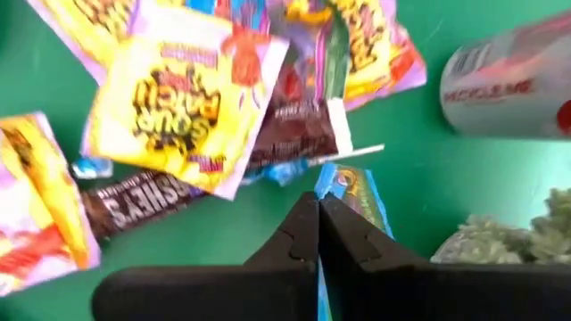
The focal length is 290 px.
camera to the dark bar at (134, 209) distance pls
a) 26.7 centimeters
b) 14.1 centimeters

b)

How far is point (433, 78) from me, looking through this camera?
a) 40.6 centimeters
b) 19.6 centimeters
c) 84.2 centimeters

b)

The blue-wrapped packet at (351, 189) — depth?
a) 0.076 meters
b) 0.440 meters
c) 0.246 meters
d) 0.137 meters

d)

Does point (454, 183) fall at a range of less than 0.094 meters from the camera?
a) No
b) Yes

a)

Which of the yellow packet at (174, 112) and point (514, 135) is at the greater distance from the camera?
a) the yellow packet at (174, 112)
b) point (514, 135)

b)

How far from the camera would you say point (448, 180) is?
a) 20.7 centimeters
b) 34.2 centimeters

a)

